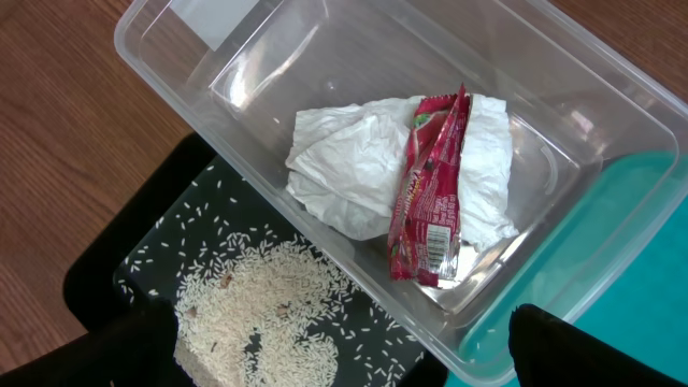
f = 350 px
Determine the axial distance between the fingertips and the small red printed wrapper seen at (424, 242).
About 13.0 cm.
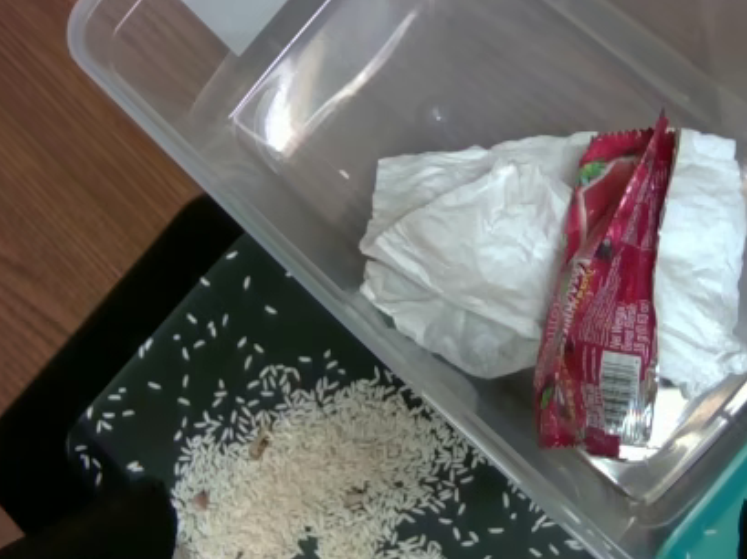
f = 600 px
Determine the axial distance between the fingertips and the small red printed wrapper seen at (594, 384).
About 12.8 cm.
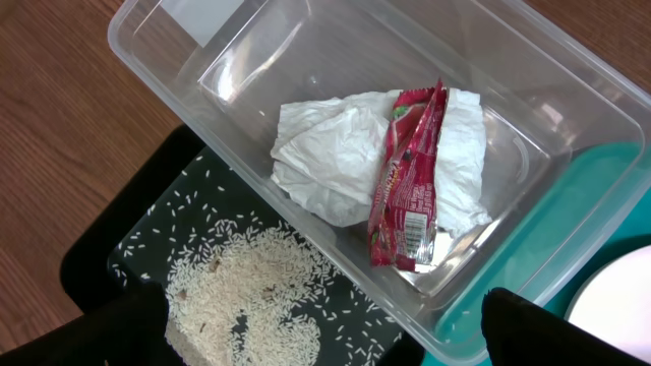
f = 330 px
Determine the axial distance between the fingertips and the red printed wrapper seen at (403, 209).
About 13.7 cm.
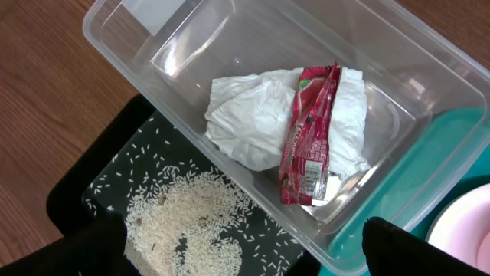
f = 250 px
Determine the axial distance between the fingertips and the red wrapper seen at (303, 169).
About 13.1 cm.
